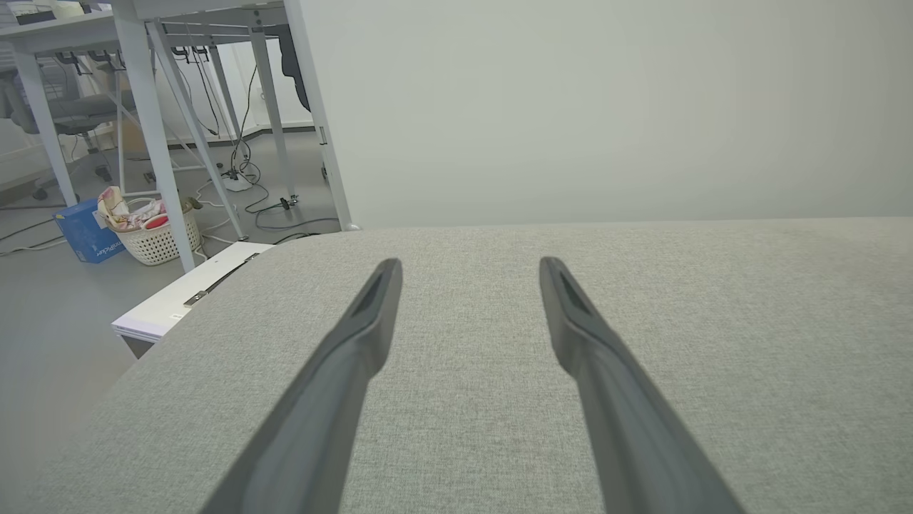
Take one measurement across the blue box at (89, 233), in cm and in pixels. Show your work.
True span ≈ 21.6 cm
Edge pixels: (73, 206), (105, 260)
Span in pixels = sqrt((105 - 73)^2 + (260 - 206)^2) = 63 px
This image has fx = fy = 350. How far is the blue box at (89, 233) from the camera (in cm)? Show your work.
Distance from the camera = focal length * true span / span in pixels = 350 * 21.6 / 63 = 120.0 cm
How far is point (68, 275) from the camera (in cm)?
120.0
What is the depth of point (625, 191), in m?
0.654
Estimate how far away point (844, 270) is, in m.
0.322
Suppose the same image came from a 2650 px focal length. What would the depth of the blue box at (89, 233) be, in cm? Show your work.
Distance from the camera = focal length * true span / span in pixels = 2650 * 21.6 / 63 = 908.6 cm
